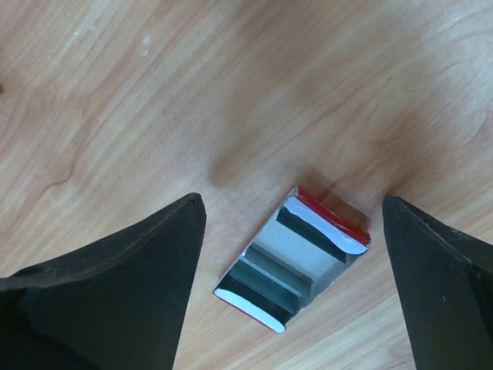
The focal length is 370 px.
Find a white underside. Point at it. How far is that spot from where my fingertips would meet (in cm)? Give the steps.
Where the fingertips would meet: pixel (283, 205), depth: about 14.9 cm
White underside: pixel (224, 294), depth: about 16.7 cm
Ahead = object depth - fingertip depth = 16.7 - 14.9 = 1.8 cm
Right of the fingertips: about -2.7 cm
Down from the fingertips: about 4.2 cm
Distance = sqrt(ahead^2 + right^2 + down^2) = sqrt(1.8^2 + (-2.7)^2 + 4.2^2) = 5.3 cm
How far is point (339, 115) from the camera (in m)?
0.138
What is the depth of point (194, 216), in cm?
13.1
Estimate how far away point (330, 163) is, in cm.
14.7
